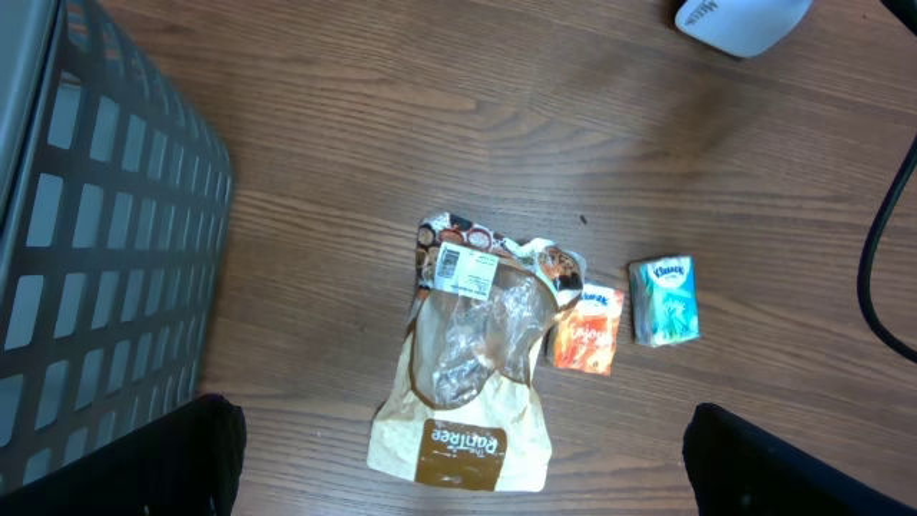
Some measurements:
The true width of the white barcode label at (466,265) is 0.046m.
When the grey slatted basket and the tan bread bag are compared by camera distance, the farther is the tan bread bag.
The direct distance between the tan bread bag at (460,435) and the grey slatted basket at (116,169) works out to 0.291m.
